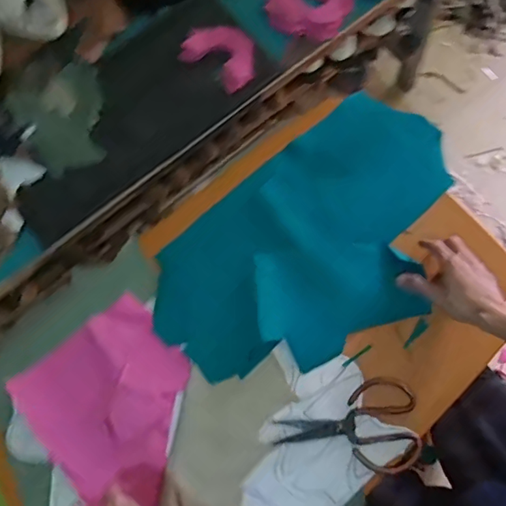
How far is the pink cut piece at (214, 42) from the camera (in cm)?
94.0
